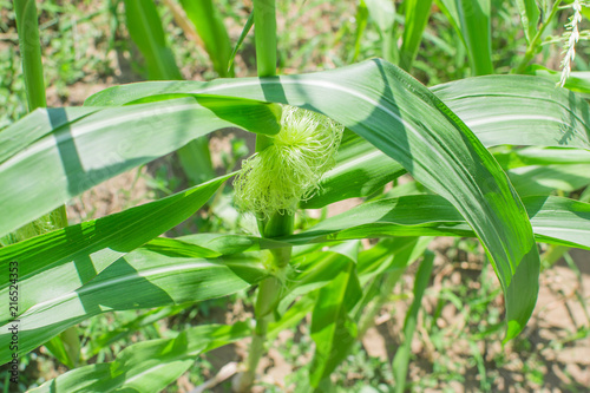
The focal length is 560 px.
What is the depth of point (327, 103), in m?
0.504
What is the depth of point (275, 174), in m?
0.579
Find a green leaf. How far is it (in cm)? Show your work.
Location: (413, 149)
Opposite edges: (109, 89), (537, 255)
Span in pixels = √((537 − 109)² + (255 − 89)²) = 459 px
Actual span ≈ 43.0 cm
Distance = focal length × actual span ÷ span in pixels = 560 × 43.0 ÷ 459 = 52.5 cm
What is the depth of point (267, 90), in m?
0.510
